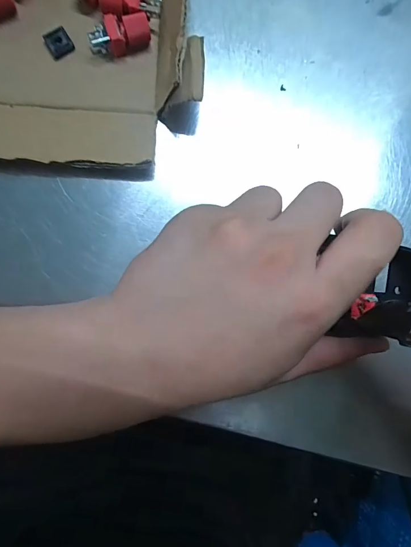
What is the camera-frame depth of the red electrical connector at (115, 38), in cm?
18.5
